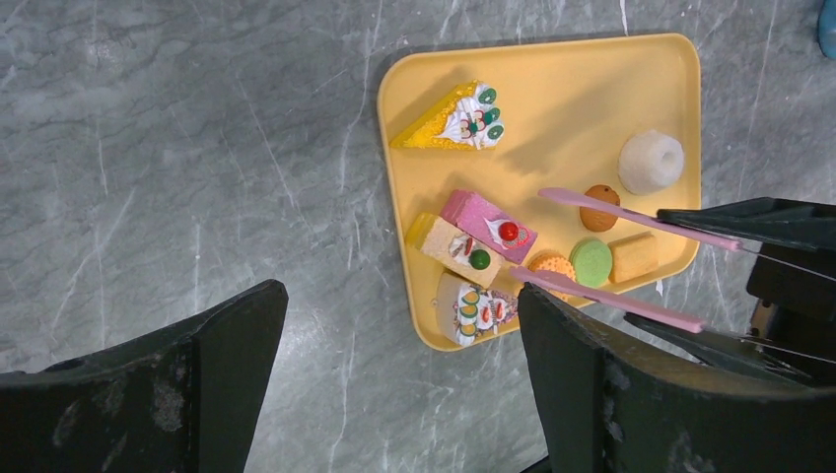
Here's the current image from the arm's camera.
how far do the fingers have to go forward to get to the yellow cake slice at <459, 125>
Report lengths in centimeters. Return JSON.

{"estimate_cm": 15.3}

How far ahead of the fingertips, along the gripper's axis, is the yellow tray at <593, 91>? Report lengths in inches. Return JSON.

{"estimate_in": 9.6}

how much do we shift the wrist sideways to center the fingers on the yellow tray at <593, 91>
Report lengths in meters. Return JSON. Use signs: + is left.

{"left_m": -0.154}

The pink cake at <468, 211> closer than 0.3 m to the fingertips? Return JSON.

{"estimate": true}

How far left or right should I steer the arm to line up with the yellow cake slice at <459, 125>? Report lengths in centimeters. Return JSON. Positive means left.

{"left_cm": -3.3}

